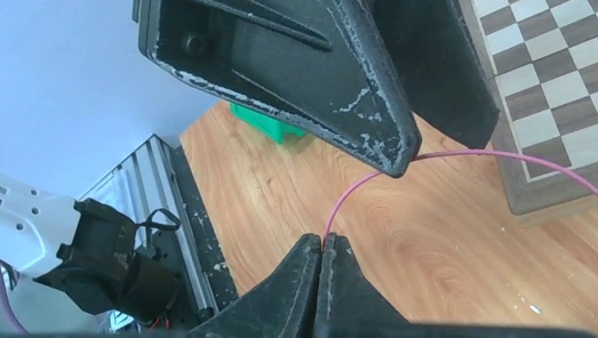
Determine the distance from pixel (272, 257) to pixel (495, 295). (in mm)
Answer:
230 mm
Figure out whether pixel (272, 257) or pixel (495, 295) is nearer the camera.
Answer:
pixel (495, 295)
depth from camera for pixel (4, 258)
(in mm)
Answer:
422 mm
